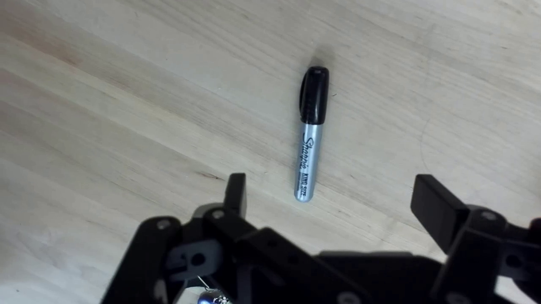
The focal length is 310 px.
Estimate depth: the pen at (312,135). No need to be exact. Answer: I'd say 11 inches.
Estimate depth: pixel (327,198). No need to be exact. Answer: I'd say 13 inches.
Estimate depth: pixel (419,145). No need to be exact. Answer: I'd say 12 inches.
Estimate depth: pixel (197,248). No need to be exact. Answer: I'd say 4 inches.
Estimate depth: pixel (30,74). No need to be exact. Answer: I'd say 14 inches.
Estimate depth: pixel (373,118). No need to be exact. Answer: I'd say 12 inches.
